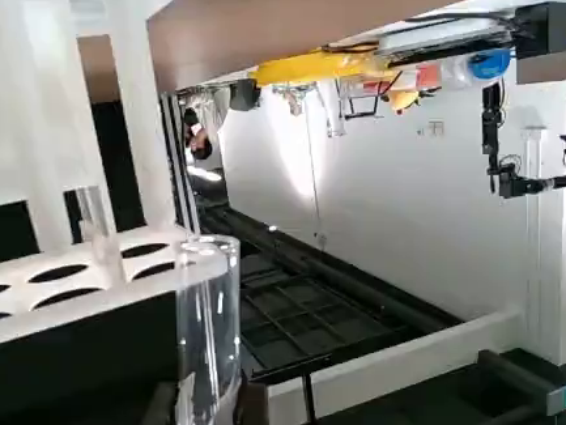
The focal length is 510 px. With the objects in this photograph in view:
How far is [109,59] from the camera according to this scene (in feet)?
1.234

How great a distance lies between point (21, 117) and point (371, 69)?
0.646 m

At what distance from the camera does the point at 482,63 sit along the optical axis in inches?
32.67

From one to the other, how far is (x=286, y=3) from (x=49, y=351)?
1.251m

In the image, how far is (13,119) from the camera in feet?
0.405

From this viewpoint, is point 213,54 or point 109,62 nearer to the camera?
point 109,62

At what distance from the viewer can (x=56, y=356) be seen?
1.263m

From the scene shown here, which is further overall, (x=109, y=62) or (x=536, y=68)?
(x=536, y=68)

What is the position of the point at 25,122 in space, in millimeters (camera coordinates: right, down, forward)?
(-65, -23, 124)

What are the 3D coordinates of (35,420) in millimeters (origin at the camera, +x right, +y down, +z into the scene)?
(-657, 554, 1263)

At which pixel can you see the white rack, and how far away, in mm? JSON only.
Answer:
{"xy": [16, 290], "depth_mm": 165}

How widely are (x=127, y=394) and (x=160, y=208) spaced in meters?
1.376

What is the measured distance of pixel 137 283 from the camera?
0.148 meters

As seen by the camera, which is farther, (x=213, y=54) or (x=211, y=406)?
(x=213, y=54)

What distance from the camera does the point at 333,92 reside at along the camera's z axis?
40.93 inches

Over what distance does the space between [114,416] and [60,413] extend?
14.3 cm

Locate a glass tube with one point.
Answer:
(209, 369)

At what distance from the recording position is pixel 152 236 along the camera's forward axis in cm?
19.5

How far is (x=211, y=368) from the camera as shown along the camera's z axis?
0.433 ft
